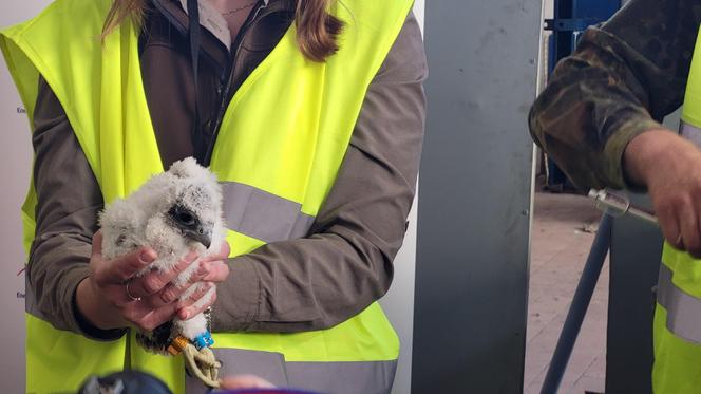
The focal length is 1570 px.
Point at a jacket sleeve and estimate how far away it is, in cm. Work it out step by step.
Pixel: (342, 218)
Opposite edges: (276, 329), (421, 40)
Span in the image = sqrt((421 - 276)**2 + (329 - 40)**2) = 323 px
Physical span ~ 39.2 cm
Depth = focal length * physical span / span in the image = 1570 * 39.2 / 323 = 190.5 cm
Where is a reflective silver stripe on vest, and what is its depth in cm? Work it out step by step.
Pixel: (263, 213)
Opposite edges: (224, 200), (308, 230)
Span in the image = sqrt((308 - 224)**2 + (230 - 200)**2) = 89 px
Physical span ~ 10.9 cm
Depth = focal length * physical span / span in the image = 1570 * 10.9 / 89 = 192.3 cm
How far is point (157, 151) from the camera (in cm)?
190.6
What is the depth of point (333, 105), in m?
1.929
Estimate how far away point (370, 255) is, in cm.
189.5
